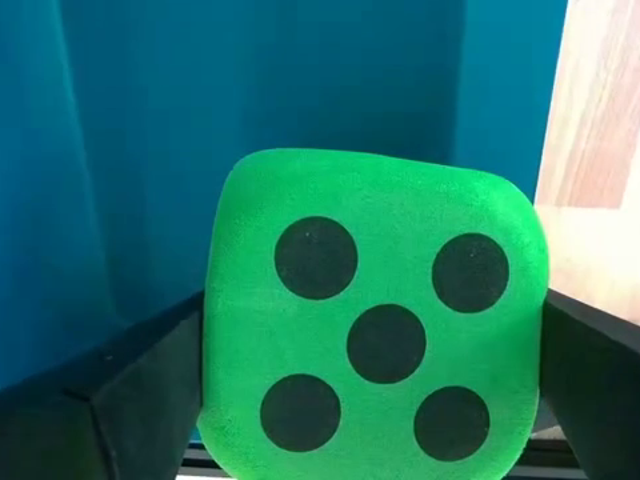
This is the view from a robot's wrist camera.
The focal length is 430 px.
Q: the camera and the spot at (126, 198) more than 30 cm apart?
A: No.
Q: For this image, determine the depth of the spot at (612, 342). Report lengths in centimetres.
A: 7.3 cm.
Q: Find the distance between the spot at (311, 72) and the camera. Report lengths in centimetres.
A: 18.4 cm.
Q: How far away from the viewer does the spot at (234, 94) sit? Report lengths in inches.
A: 7.4 in.
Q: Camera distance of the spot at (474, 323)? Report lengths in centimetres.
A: 9.1 cm.
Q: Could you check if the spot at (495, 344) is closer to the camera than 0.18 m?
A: Yes.
